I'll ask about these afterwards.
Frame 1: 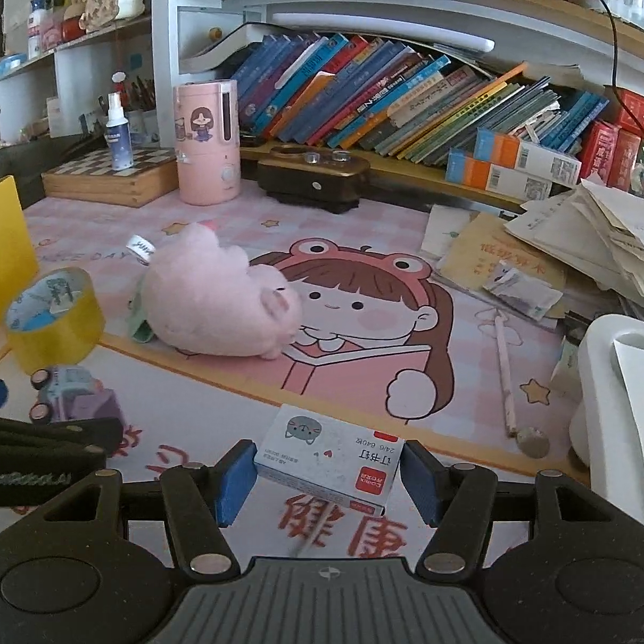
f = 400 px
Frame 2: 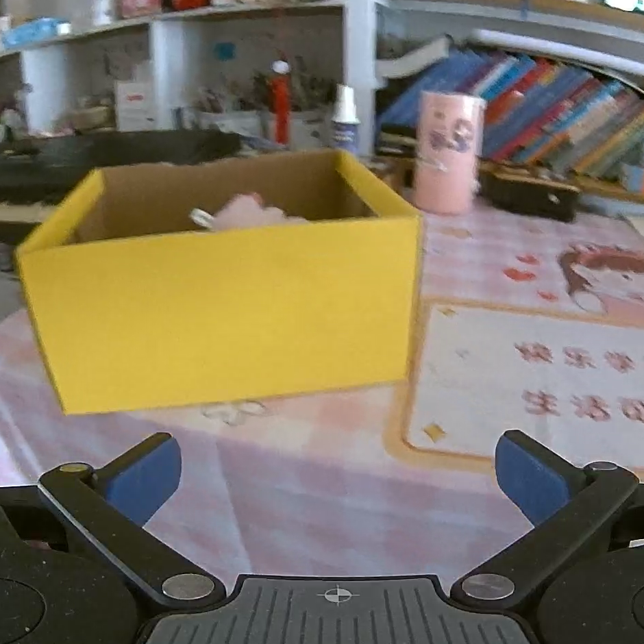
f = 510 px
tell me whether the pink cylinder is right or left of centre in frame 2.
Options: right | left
right
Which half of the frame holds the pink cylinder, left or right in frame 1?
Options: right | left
left
